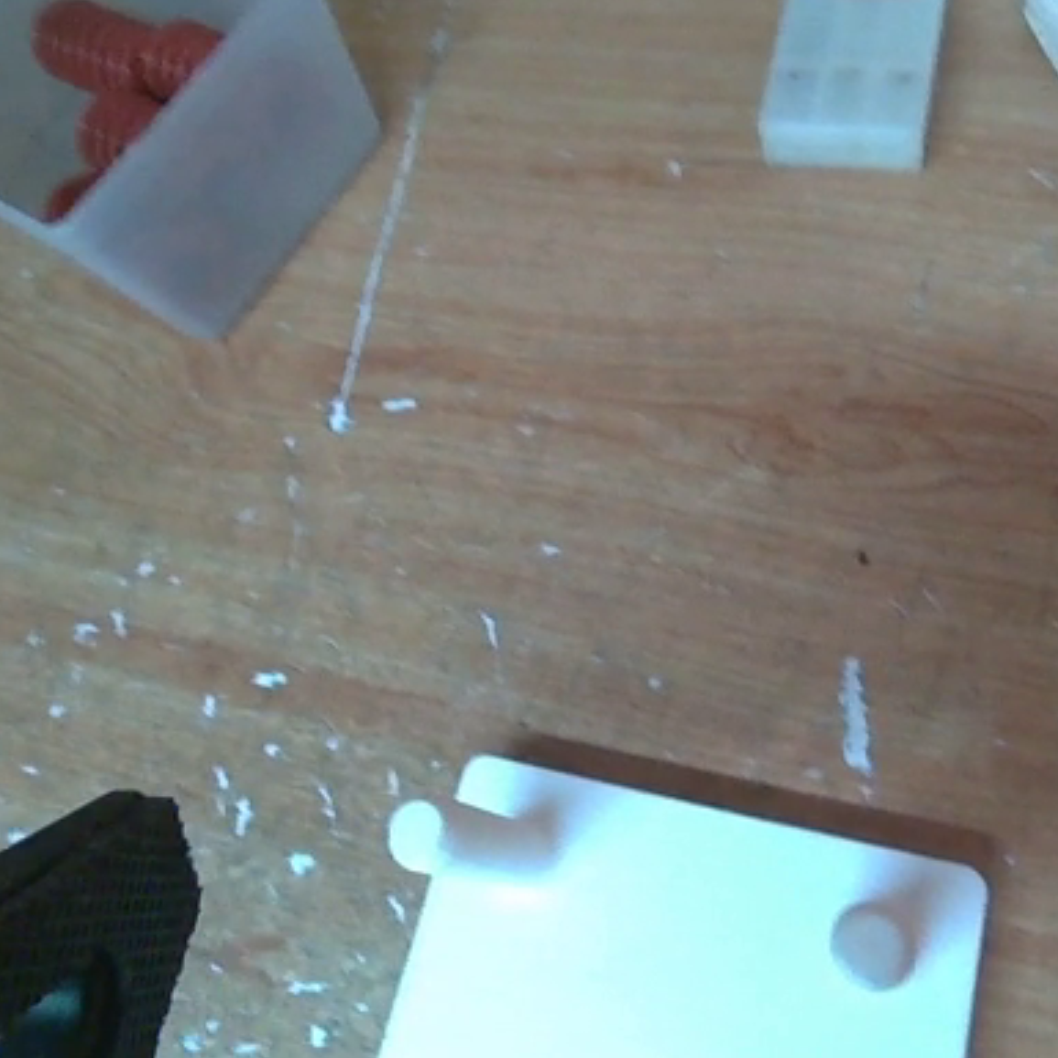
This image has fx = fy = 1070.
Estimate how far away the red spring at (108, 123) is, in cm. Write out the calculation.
True size: about 2.8 cm
Edges: (79, 153), (141, 91)
Size in pixels = sqrt((141 - 79)^2 + (153 - 91)^2) = 88 px
Distance = focal length * true size / size in pixels = 1070 * 2.8 / 88 = 34.0 cm
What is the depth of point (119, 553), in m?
0.311
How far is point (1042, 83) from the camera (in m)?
0.318
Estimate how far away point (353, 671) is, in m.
0.283
